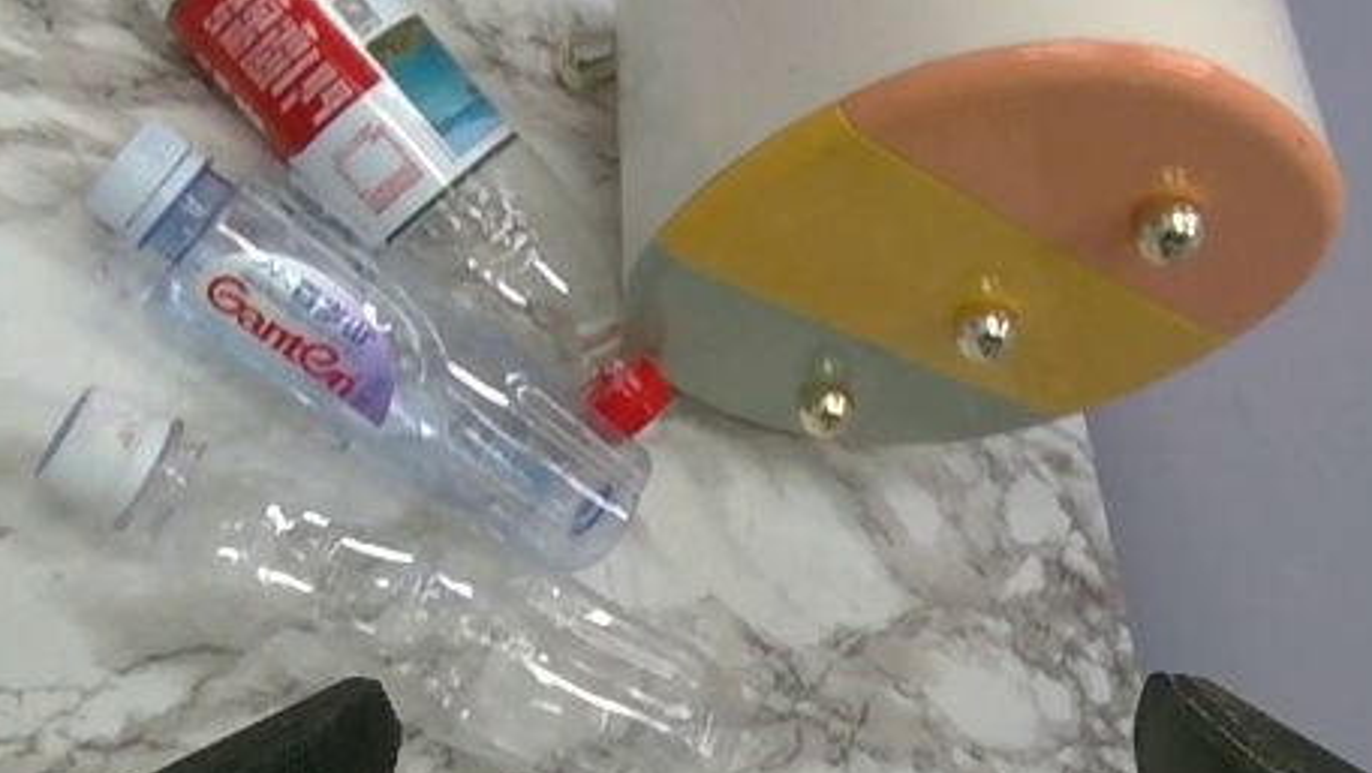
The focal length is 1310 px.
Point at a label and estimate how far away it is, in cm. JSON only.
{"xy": [311, 43], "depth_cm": 38.7}
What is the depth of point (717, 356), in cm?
47.3
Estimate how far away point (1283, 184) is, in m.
0.404
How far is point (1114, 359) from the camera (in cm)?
50.1
